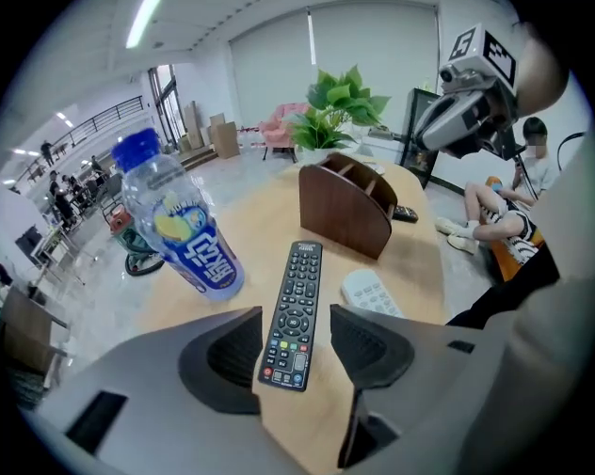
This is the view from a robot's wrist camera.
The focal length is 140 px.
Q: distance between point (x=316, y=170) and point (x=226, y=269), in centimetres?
Best guess: 17.6 centimetres.
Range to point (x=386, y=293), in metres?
Depth: 0.160 metres.
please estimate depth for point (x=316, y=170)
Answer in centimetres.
Somewhere near 18.8 centimetres.
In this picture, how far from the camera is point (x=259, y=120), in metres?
Looks like 2.355 metres.
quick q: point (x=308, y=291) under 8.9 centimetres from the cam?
no
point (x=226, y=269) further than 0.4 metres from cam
no
